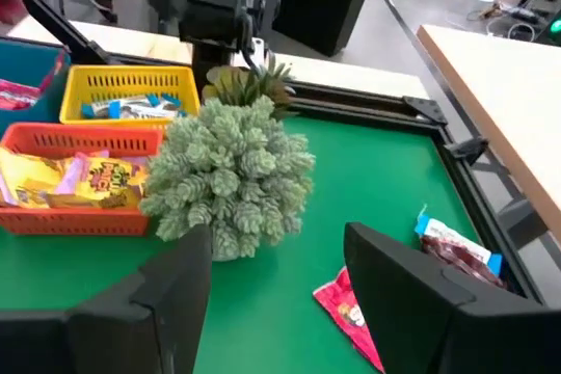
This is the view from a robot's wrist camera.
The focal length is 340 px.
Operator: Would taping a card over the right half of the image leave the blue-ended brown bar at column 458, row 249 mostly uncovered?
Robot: no
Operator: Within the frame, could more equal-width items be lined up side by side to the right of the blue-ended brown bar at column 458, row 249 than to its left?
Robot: no
